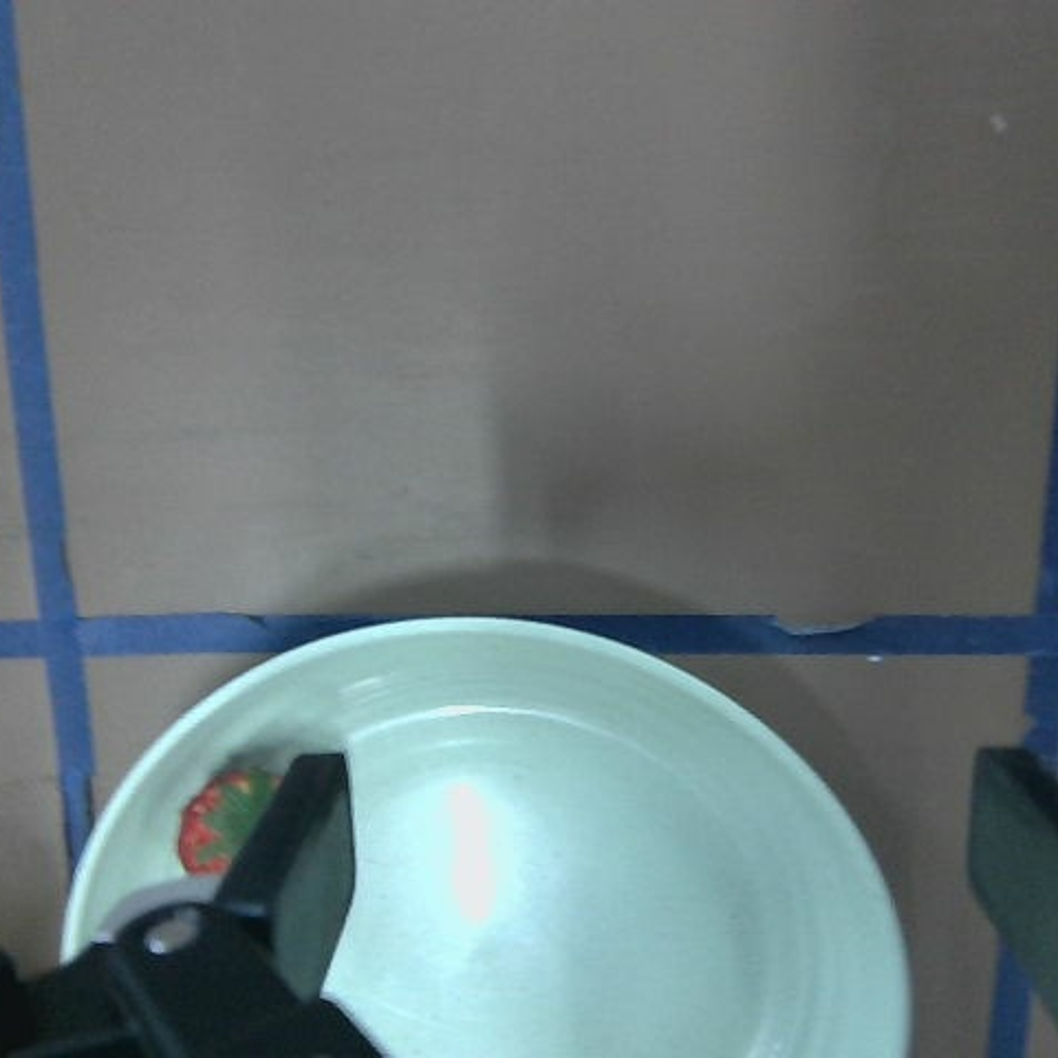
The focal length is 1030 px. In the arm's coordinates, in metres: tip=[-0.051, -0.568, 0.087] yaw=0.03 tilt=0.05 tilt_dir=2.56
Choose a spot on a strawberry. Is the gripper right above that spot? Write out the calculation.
Strawberry: at (221, 814)
Going straight down, the gripper lands at: (657, 657)
Error right in the image ≈ -0.096 m
Error up in the image ≈ -0.035 m
Image right, in the arm's axes = (cos(yaw), sin(yaw)) = (cos(0.03), sin(0.03)) = (1.000, 0.030)
Image up, in the arm's axes = (-sin(yaw), cos(yaw)) = (-0.030, 1.000)
Move = error right × image right + error up × image up = -0.096 × (1.000, 0.030) + (-0.035) × (-0.030, 1.000) = (-0.095, -0.038) m
Target = tip + move = (-0.051, -0.568) + (-0.095, -0.038) = (-0.146, -0.606) m
Distance to move = √((-0.095)² + (-0.038)²) = 0.102 m
Lined up (within 0.02 m)? 0.102 ≥ 0.02, so no
